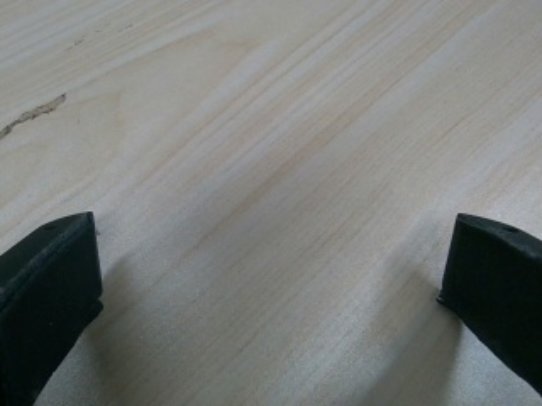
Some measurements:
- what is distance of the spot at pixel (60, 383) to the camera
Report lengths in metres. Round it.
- About 0.09 m from the camera.
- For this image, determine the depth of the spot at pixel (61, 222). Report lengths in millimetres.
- It's roughly 79 mm from the lens.
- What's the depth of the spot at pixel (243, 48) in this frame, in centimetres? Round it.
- It's 15 cm away.
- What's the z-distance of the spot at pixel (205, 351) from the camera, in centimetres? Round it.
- 10 cm from the camera.
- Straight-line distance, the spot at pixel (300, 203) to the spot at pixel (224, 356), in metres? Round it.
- It comes to 0.05 m.
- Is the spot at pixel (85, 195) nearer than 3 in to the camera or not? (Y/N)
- N
